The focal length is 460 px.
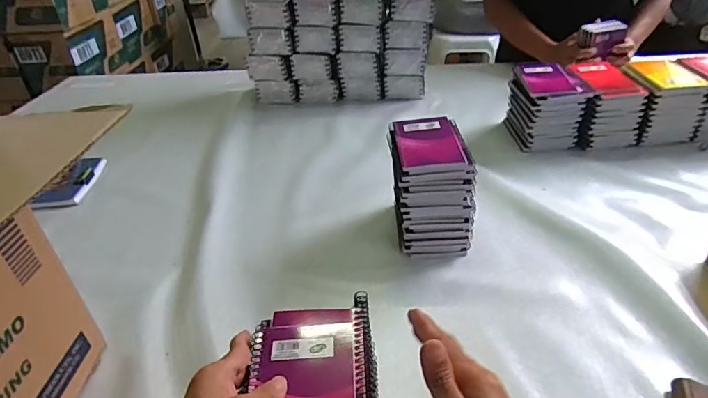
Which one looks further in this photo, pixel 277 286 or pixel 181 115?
pixel 181 115

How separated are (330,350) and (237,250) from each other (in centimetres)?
35.6

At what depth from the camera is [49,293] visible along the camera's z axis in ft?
1.482

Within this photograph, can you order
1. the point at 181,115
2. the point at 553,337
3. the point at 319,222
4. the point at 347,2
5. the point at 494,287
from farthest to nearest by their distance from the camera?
the point at 181,115
the point at 347,2
the point at 319,222
the point at 494,287
the point at 553,337

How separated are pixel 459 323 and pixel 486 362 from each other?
0.203ft

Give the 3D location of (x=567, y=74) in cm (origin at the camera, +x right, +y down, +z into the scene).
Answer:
(41.1, -23.9, 91.4)

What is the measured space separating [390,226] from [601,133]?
45.9cm

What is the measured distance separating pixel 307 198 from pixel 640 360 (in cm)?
52.0

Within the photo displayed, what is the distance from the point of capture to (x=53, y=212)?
76.3 centimetres

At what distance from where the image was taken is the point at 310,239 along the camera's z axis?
0.706 metres

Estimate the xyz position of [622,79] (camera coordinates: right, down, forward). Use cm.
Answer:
(50.0, -22.2, 88.6)

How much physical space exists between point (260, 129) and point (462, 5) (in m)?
1.647

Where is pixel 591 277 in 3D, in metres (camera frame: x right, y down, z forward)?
(0.310, 0.103, 0.605)

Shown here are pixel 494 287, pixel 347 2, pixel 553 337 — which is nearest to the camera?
pixel 553 337

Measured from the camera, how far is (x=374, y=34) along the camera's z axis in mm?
1049

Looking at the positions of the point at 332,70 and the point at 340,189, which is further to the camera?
the point at 332,70

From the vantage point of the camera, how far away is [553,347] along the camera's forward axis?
51.7 cm

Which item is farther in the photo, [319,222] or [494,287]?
[319,222]

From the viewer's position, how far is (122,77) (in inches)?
54.88

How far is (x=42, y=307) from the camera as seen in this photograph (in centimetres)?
44.0

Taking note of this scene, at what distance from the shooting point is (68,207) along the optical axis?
2.563 feet

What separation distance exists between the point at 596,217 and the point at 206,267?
58.3cm

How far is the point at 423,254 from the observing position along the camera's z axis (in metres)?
0.657
